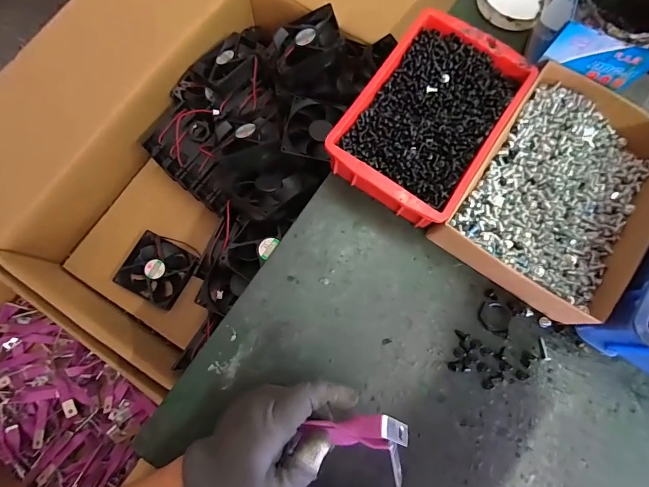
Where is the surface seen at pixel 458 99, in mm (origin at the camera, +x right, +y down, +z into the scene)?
(134, -144, 376)

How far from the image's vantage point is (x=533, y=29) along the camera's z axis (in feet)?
1.460

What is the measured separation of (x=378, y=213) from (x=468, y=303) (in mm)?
127

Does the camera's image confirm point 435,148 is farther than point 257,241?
No

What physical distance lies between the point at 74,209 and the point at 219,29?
14.33 inches

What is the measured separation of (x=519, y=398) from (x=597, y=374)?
0.270 feet

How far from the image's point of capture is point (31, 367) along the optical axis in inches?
24.61

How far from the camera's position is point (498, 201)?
37.5cm

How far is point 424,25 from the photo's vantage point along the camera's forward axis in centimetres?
39.0

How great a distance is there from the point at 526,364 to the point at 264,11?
2.165 ft

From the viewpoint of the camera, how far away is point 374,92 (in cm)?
37.4

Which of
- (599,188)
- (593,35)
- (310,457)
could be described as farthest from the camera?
(599,188)

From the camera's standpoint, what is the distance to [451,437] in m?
0.350

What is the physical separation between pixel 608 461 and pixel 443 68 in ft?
1.341

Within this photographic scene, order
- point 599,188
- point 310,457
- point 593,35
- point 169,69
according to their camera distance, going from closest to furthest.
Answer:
point 310,457 < point 593,35 < point 599,188 < point 169,69

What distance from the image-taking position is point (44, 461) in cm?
57.5

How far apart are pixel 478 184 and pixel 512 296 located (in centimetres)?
11.8

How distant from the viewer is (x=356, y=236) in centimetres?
38.9

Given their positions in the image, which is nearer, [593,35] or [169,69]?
[593,35]

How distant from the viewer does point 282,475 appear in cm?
27.2

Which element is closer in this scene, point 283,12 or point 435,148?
point 435,148

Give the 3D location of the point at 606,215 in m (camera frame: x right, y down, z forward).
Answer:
(0.290, -0.029, 0.387)

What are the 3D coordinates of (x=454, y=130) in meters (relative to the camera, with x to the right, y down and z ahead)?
(0.128, -0.110, 0.368)
